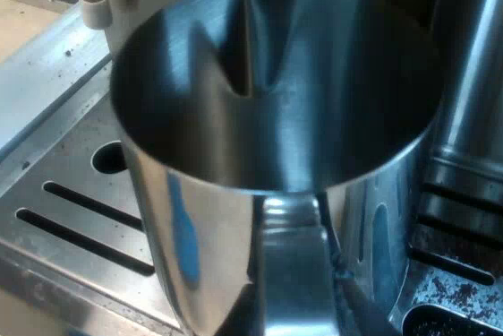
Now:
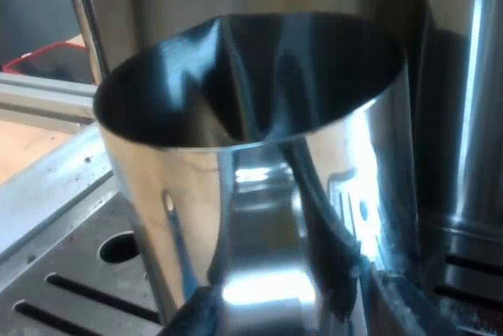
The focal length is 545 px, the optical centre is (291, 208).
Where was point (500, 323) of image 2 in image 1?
[466, 250]
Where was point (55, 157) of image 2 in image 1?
[33, 47]
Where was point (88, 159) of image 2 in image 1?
[68, 53]
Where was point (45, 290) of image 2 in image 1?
[44, 198]
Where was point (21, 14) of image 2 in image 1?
out of view
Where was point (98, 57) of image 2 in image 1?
out of view
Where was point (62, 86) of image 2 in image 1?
out of view
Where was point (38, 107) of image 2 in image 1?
out of view
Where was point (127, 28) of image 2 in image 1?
out of view
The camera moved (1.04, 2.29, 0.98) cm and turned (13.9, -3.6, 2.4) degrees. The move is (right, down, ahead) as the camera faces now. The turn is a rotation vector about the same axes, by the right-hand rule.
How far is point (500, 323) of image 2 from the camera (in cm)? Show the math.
Same point in image 1: (466, 250)
Lens distortion: small
With the camera's turn undone = (466, 250) rotated by (-13.9, 3.6, -2.4) degrees = (519, 382)
Parallax in y = 382 - 323 = 59 px
Pixels from centre = 382 - 208 = 174 px
Depth = (focal length * move down - pixels from centre * move ahead) / parallax = (545 * 2.29 - 174 * 0.98) / 59 = (1248.05 - 170.52) / 59 = 1077.53 / 59 = 18.3 cm
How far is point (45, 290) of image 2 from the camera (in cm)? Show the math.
Same point in image 1: (44, 198)
Lens distortion: small
With the camera's turn undone = (44, 198) rotated by (-13.9, 3.6, -2.4) degrees = (81, 341)
Parallax in y = 341 - 290 = 51 px
Pixels from centre = 341 - 208 = 133 px
Depth = (focal length * move down - pixels from centre * move ahead) / parallax = (545 * 2.29 - 133 * 0.98) / 51 = (1248.05 - 130.34) / 51 = 1117.71 / 51 = 21.9 cm
